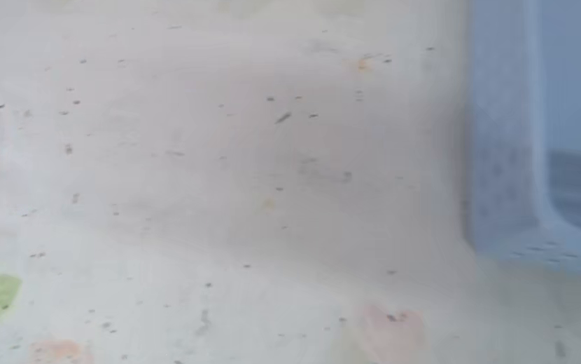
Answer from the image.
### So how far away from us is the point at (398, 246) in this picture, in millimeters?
273 mm.

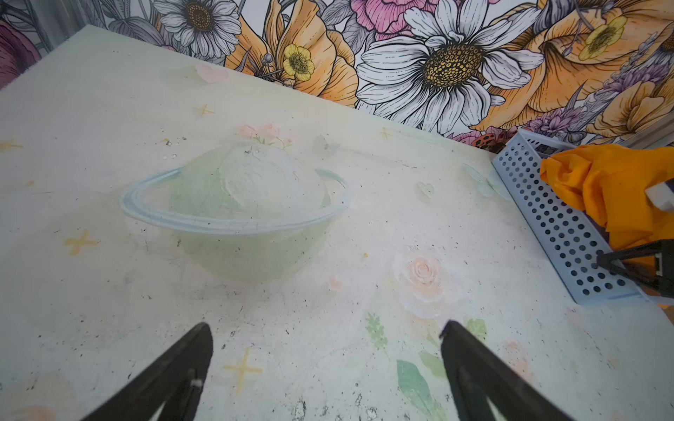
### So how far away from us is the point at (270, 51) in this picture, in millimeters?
425 mm.

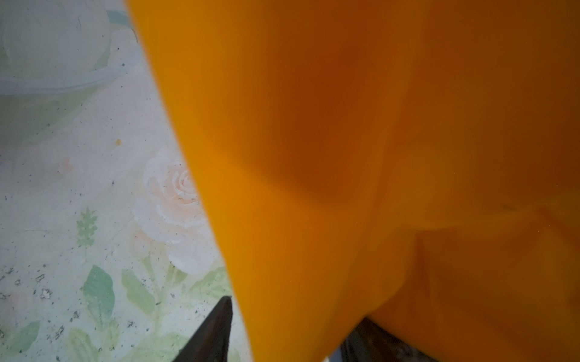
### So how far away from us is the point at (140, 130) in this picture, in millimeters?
203 mm.

